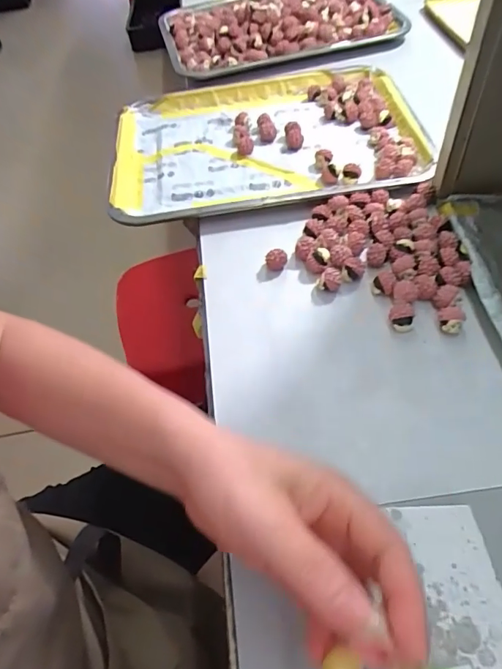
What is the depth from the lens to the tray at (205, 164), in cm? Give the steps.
Edges: (110, 176), (422, 127)
True span across the line of sight: about 38.3 cm
Span in pixels = sqrt((422 - 110)^2 + (176 - 127)^2) = 316 px
Focal length: about 460 px
Depth = focal length * true span / span in pixels = 460 * 38.3 / 316 = 55.8 cm
